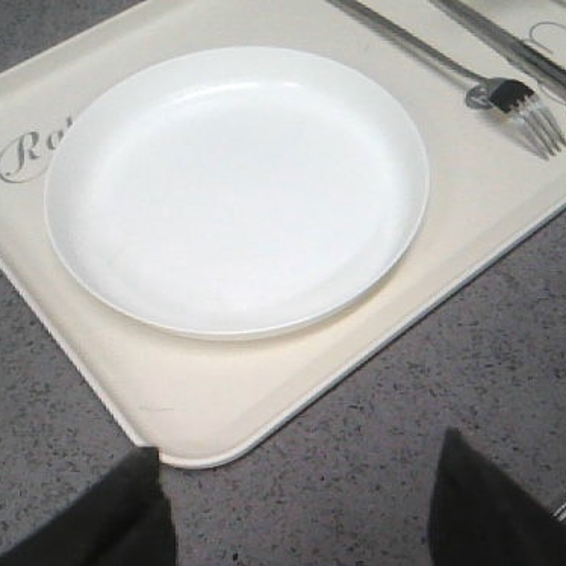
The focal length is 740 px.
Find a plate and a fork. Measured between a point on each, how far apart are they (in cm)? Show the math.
Plate: at (238, 189), depth ≈ 37.4 cm
Fork: at (507, 94), depth ≈ 39.3 cm
Gap in the image plane ≈ 15.0 cm
Depth gap = 39.3 - 37.4 = 1.9 cm
Straight-line distance = √(gap in the image plane² + depth gap²) = √(15.0² + 1.9²) = 15.1 cm
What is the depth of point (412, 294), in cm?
33.8
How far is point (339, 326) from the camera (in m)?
0.331
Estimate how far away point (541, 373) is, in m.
0.314
